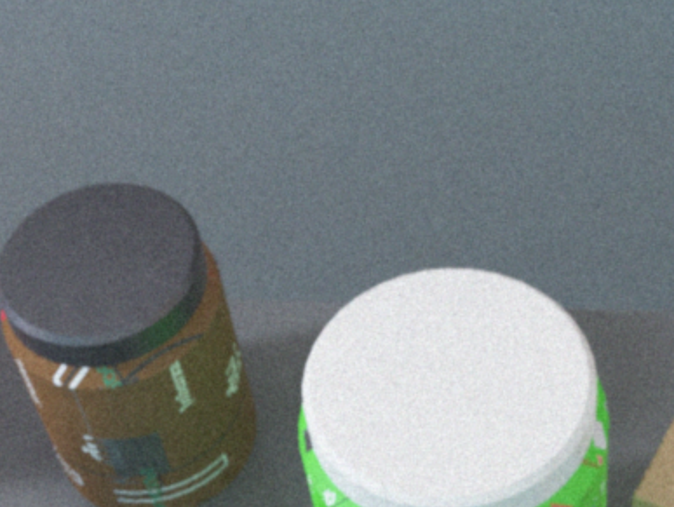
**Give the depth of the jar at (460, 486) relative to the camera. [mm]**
Seen from the camera, the jar at (460, 486) lies at a depth of 397 mm.

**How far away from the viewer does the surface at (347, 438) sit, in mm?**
The camera depth at the surface at (347, 438) is 410 mm.

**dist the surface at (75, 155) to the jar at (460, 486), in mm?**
The distance separating the surface at (75, 155) and the jar at (460, 486) is roughly 513 mm.

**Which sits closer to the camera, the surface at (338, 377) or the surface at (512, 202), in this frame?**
Between the surface at (338, 377) and the surface at (512, 202), the one more in the foreground is the surface at (338, 377).

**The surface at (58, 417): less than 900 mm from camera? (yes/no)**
Yes.

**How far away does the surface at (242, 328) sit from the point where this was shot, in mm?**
The surface at (242, 328) is at a depth of 593 mm.

